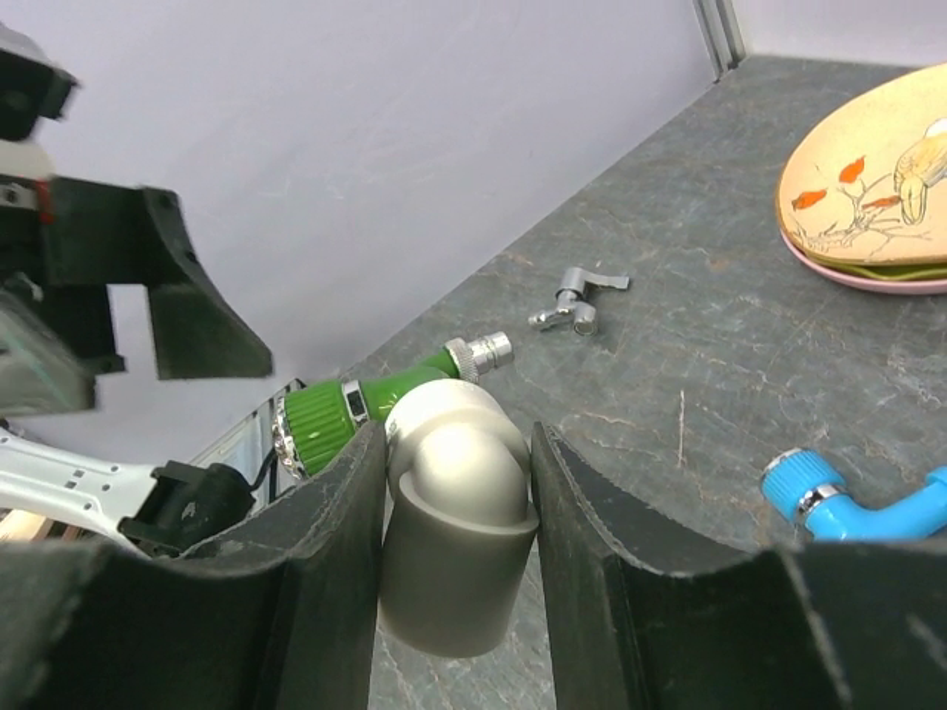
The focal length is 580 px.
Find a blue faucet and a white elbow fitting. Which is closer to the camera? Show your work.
Blue faucet: at (804, 487), depth ≈ 30.9 cm
White elbow fitting: at (465, 521), depth ≈ 12.4 cm
Compare the depths: 12.4 < 30.9
Closer to the camera: white elbow fitting
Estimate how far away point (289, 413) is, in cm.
21.8
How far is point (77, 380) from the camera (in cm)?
18.8
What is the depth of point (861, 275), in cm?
38.1
